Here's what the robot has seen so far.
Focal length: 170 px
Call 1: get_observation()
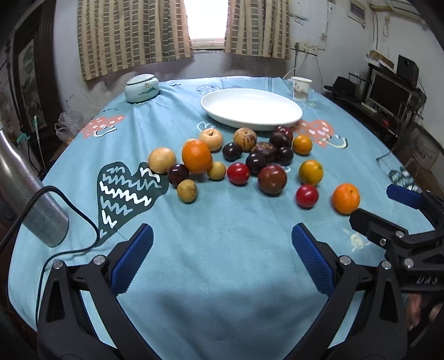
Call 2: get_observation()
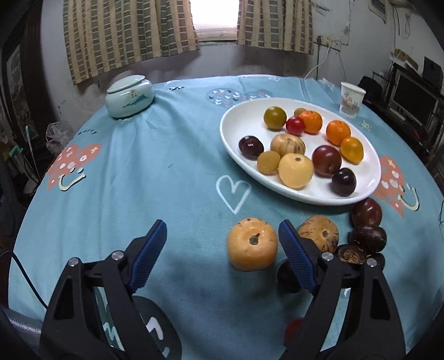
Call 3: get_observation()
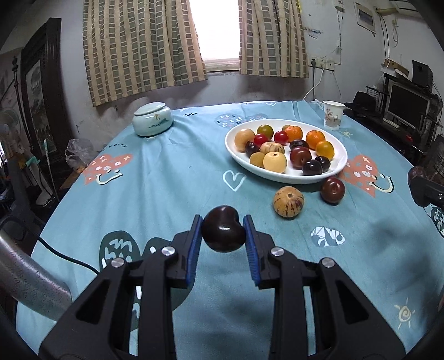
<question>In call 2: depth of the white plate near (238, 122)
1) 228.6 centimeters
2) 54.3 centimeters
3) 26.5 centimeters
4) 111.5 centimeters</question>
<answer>3</answer>
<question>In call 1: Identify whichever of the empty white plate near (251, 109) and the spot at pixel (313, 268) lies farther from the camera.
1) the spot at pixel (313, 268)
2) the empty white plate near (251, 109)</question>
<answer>2</answer>
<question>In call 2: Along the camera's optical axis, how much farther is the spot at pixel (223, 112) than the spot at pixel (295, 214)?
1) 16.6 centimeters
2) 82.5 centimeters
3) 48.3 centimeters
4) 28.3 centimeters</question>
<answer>1</answer>
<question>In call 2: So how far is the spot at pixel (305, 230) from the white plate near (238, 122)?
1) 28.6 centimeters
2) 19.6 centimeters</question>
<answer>2</answer>
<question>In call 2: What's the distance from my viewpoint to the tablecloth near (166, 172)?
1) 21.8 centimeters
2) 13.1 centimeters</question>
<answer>1</answer>
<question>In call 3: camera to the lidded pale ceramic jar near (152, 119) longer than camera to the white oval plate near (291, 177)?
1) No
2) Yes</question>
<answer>2</answer>
